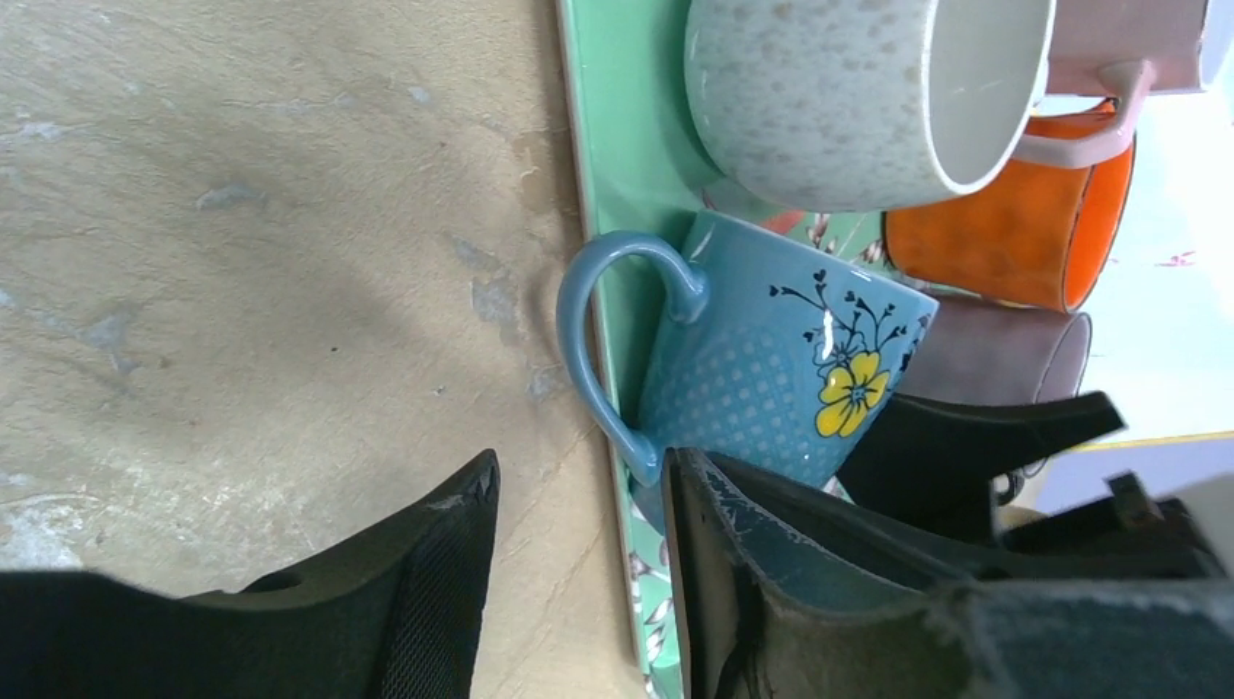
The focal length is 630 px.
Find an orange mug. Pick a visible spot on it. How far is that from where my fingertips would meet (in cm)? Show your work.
Where the fingertips would meet: at (593, 461), depth ≈ 14.8 cm
Orange mug: at (1013, 241), depth ≈ 27.3 cm
Forward = object depth − fingertip depth = 27.3 − 14.8 = 12.5 cm
Right of the fingertips ≈ 17.8 cm
Down from the fingertips ≈ -7.5 cm
Distance = √(forward² + right² + down²) = √(12.5² + 17.8² + (-7.5)²) = 23.0 cm
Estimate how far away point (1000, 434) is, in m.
0.232
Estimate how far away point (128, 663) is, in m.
0.041
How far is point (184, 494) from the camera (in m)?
0.148
